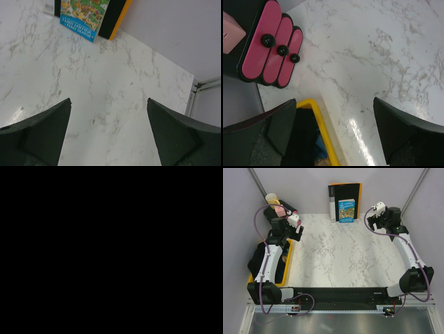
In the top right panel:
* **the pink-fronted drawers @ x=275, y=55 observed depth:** 33.9 cm
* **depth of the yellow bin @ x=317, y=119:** 33.2 cm
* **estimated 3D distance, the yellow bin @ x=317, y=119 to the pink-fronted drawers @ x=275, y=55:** 19.2 cm
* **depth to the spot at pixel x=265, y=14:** 27.9 cm
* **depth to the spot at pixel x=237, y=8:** 28.1 cm
